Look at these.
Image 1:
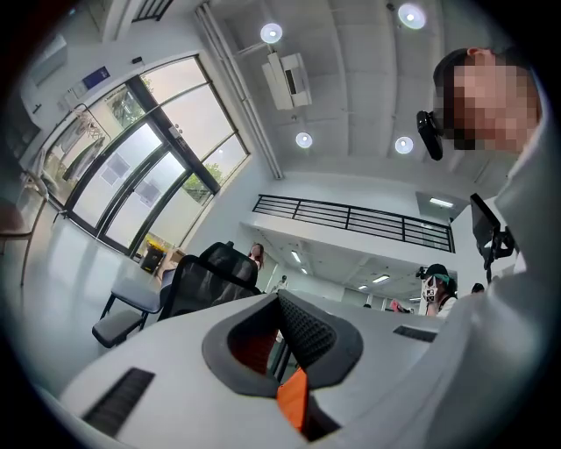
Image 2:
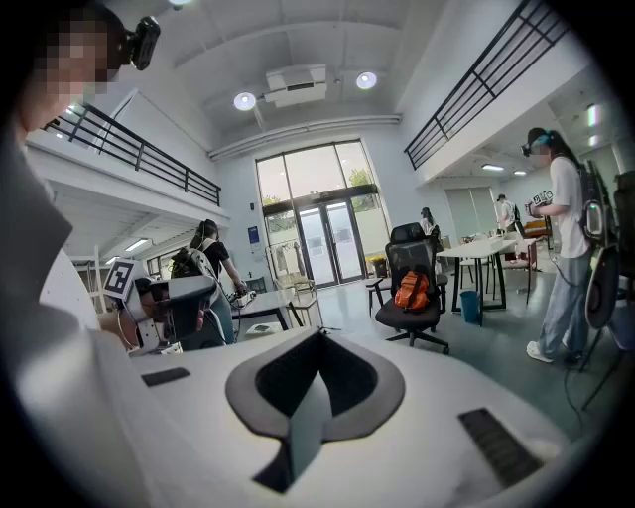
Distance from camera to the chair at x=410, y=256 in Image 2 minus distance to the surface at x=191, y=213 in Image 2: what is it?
approximately -137 cm
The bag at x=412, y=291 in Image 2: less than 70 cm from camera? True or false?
false
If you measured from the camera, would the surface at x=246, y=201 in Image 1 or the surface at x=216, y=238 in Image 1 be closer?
the surface at x=216, y=238 in Image 1
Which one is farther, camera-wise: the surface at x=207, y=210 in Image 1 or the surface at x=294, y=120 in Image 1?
the surface at x=294, y=120 in Image 1
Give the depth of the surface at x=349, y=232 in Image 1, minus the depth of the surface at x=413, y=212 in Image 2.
-93 cm
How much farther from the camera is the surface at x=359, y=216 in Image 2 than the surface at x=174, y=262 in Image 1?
212 cm
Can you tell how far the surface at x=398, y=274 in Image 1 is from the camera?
approximately 345 cm
